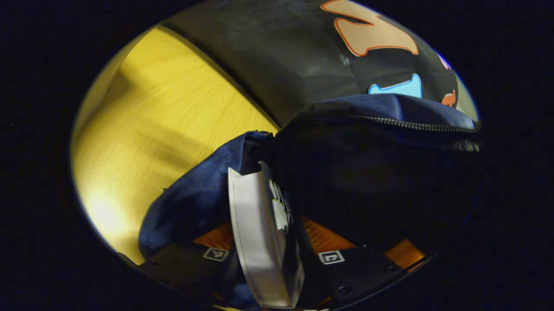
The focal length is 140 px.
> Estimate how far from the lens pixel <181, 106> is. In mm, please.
Around 171 millimeters
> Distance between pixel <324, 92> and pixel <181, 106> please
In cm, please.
Around 35.5 centimeters
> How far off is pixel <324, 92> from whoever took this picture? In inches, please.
Around 13.4 inches
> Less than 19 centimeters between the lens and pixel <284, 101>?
No
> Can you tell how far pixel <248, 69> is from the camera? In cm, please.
Around 29.4 centimeters
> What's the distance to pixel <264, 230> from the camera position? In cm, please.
Around 7.5 centimeters
